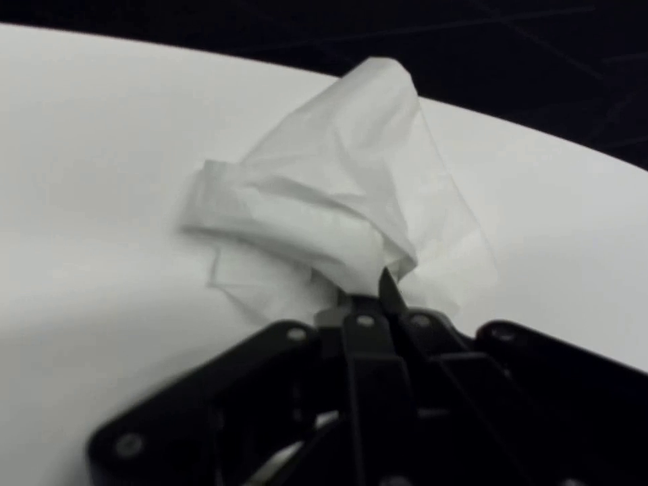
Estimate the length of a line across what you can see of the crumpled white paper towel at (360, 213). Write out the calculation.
Real size ≈ 9.3 cm
Endpoints: (219, 289), (446, 167)
Size in the image = √((446 - 219)² + (289 - 167)²) = 258 px
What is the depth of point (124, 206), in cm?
15.9
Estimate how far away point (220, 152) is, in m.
0.164
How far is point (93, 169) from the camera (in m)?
0.154
